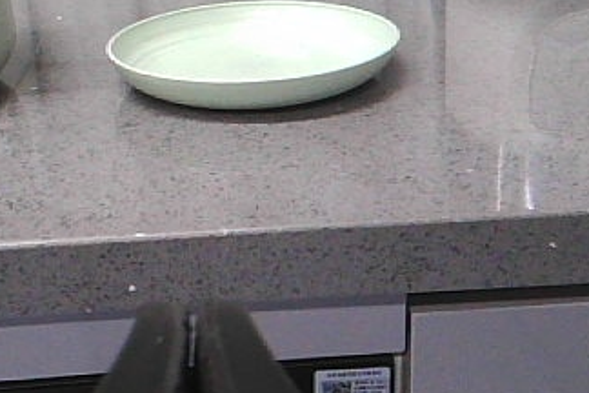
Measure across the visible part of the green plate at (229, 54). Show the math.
True size ~ 18.7 cm
Edges: (108, 54), (389, 54)
Apparent size = 389 - 108 = 281 px
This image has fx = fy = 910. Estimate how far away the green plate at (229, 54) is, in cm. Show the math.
Depth = focal length * true size / apparent size = 910 * 18.7 / 281 = 60.6 cm
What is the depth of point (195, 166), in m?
0.490
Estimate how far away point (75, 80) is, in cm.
64.4
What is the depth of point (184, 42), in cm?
67.4
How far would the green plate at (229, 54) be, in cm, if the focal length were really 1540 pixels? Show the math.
Depth = focal length * true size / apparent size = 1540 * 18.7 / 281 = 102.5 cm
